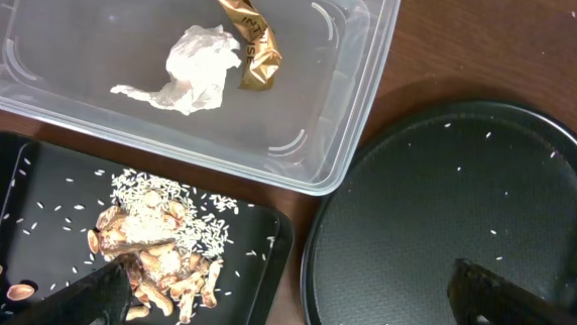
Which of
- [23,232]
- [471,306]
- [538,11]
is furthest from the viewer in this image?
[538,11]

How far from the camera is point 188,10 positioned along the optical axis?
308 mm

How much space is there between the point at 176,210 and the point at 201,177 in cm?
4.0

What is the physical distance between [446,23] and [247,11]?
8.29 inches

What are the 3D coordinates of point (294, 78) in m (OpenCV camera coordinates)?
(0.006, -0.083, 0.323)

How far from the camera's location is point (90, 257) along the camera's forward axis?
31.4cm

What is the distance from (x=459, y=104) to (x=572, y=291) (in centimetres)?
26.7

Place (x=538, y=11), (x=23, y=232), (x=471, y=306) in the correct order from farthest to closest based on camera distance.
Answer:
(x=538, y=11) → (x=23, y=232) → (x=471, y=306)

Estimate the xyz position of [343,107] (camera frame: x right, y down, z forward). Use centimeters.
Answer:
(5.4, -5.4, 32.3)

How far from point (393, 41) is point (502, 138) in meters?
0.160

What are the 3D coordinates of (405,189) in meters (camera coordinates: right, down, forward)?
(0.123, 0.028, 0.345)

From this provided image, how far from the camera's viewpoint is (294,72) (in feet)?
1.058

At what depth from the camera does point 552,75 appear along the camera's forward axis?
356mm

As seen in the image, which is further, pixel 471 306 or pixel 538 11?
pixel 538 11

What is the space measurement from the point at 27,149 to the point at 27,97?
0.048 m

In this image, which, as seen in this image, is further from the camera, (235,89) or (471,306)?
(235,89)

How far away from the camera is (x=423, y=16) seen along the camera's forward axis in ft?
1.101

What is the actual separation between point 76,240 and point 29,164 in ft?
0.270

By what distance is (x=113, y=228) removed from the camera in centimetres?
31.1

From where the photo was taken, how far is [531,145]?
354mm

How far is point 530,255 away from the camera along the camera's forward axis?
0.366m

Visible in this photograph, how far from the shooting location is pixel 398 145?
0.339 m
